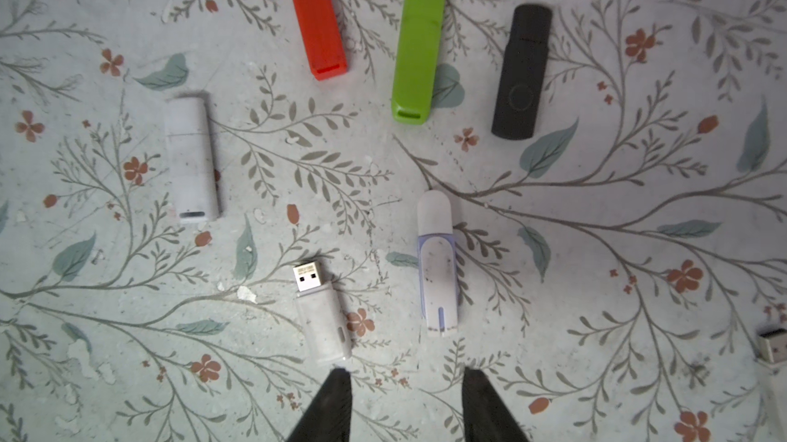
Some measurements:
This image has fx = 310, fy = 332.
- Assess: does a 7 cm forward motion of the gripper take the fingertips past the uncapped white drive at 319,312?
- Yes
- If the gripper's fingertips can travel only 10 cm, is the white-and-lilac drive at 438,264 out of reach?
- No
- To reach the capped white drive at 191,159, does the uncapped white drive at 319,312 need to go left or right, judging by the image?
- Left
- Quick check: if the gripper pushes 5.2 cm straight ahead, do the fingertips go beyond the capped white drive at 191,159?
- No
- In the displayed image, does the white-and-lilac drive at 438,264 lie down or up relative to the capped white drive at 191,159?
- Down
